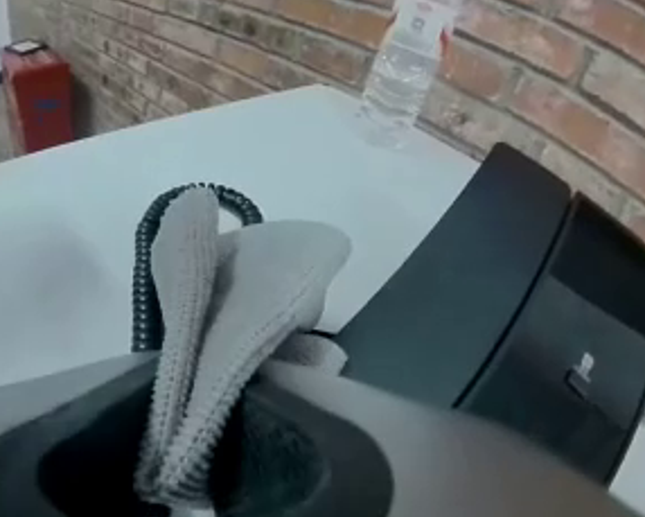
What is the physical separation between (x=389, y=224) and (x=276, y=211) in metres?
0.09

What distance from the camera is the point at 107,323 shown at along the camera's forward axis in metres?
0.14

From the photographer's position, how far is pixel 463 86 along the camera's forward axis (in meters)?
0.41

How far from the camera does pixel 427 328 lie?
0.14m

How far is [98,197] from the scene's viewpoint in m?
0.19

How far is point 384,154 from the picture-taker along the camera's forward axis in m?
0.37

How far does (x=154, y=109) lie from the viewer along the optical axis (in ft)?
2.44

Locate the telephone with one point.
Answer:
(515, 296)

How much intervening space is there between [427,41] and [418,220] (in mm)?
164

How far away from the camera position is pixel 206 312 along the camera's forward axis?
9.9cm

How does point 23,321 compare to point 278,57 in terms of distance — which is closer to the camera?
point 23,321

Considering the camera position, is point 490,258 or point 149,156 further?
point 149,156

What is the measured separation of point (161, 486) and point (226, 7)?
2.230ft

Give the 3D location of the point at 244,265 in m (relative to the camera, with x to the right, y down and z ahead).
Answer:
(-0.025, 0.003, 0.112)

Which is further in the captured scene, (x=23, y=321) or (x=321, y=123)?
(x=321, y=123)

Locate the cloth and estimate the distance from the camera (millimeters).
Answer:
(210, 310), 99 millimeters

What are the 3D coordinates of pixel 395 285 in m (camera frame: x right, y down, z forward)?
(0.030, 0.011, 0.147)

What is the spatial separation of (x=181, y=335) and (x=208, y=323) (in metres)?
0.01

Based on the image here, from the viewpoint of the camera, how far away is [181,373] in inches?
3.16
